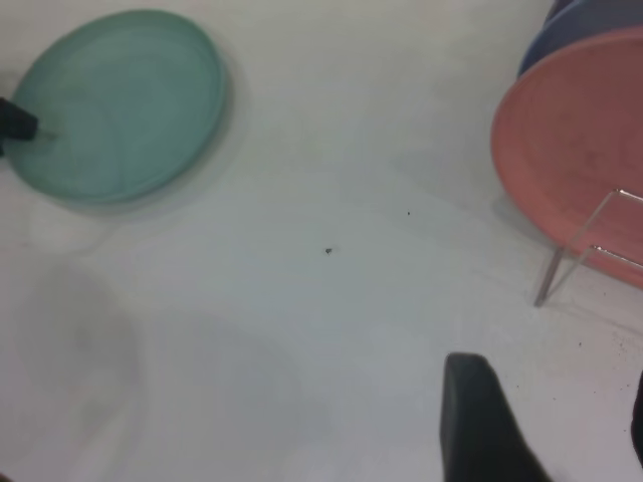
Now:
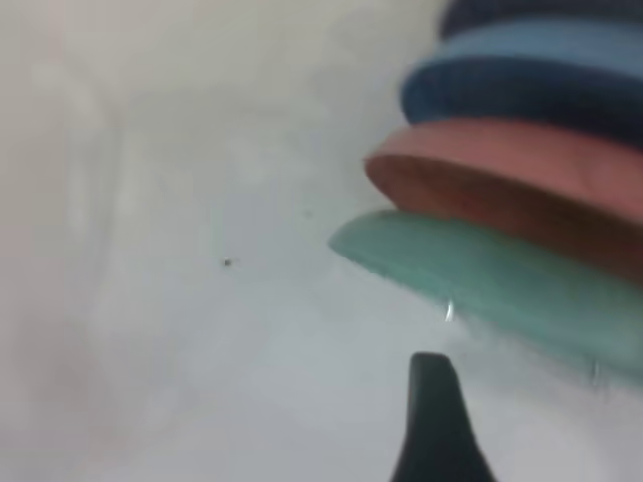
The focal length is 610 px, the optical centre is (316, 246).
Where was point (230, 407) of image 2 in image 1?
[316, 377]
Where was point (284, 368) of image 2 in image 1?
[372, 343]
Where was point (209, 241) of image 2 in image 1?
[313, 233]
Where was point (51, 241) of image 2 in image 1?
[168, 226]
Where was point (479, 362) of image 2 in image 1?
[559, 343]
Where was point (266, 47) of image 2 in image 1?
[378, 93]
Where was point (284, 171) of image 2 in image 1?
[386, 181]
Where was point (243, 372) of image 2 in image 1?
[332, 345]
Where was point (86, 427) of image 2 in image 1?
[170, 392]
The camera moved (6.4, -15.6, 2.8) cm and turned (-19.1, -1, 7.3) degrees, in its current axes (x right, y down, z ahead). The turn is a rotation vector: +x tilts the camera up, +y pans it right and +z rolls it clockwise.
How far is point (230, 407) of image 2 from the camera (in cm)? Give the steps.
Match in image 1: (316, 377)
Lens distortion: small
Corrected for the turn = (316, 377) rotated by (19.1, 1, -7.3) degrees = (330, 170)
Disparity in y = 170 - 407 = -237 px
Pixels from centre = 170 - 246 = -76 px
Depth = (focal length · move down - pixels from centre · move ahead) / disparity = (610 · (-15.6) - (-76) · 2.8) / (-237) = (-9516 - (-212.8)) / (-237) = -9303.2 / (-237) = 39.3 cm
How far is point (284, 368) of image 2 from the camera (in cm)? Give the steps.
Match in image 1: (372, 343)
Lens distortion: small
Corrected for the turn = (372, 343) rotated by (19.1, 1, -7.3) degrees = (382, 130)
Disparity in y = 130 - 368 = -238 px
Pixels from centre = 130 - 246 = -116 px
Depth = (focal length · move down - pixels from centre · move ahead) / disparity = (610 · (-15.6) - (-116) · 2.8) / (-238) = (-9516 - (-324.8)) / (-238) = -9191.2 / (-238) = 38.6 cm
